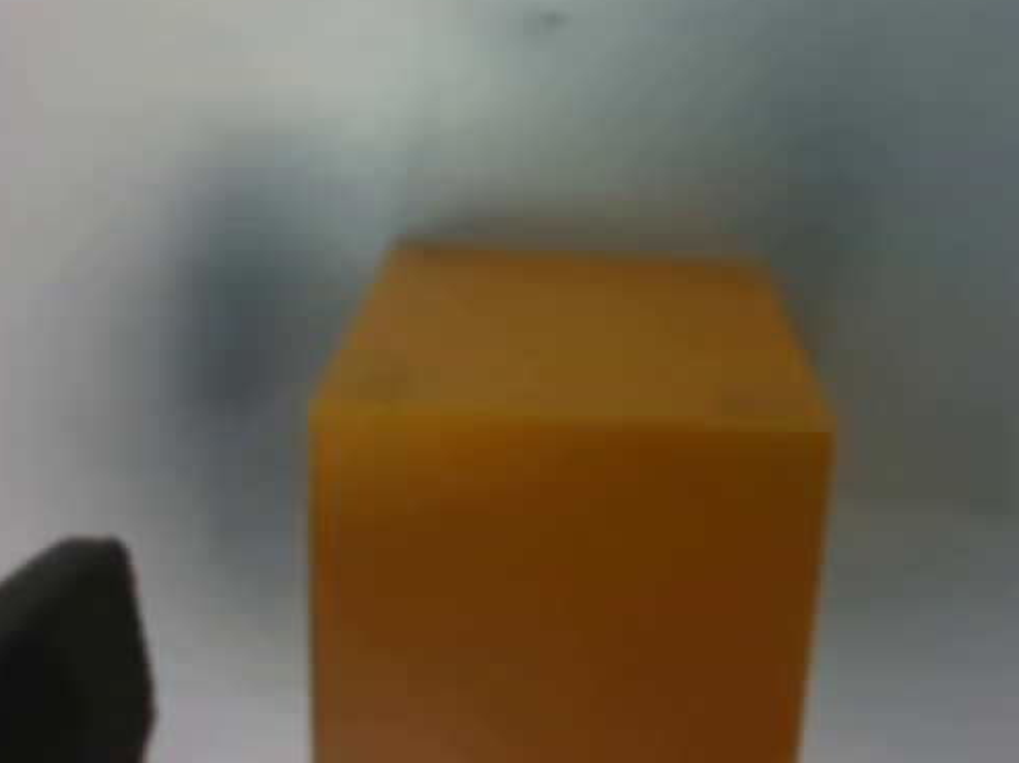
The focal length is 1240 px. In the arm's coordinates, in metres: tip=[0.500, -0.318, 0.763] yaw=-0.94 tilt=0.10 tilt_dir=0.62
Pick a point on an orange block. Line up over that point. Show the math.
Orange block: at (569, 495)
Where the gripper would land: (616, 594)
Offset right in the image ≈ -0.004 m
Offset up in the image ≈ 0.019 m
Image right, in the arm's axes = (cos(yaw), sin(yaw)) = (cos(-0.94), sin(-0.94)) = (0.590, -0.808)
Image up, in the arm's axes = (-sin(yaw), cos(yaw)) = (0.808, 0.590)
Move = offset right × image right + offset up × image up = -0.004 × (0.590, -0.808) + 0.019 × (0.808, 0.590) = (0.013, 0.014) m
New position = tip + move = (0.500, -0.318) + (0.013, 0.014) = (0.513, -0.304) m
Distance to move = √(0.013² + 0.014²) = 0.019 m
Lined up before moving (within 0.02 m)? 0.019 < 0.02, so yes
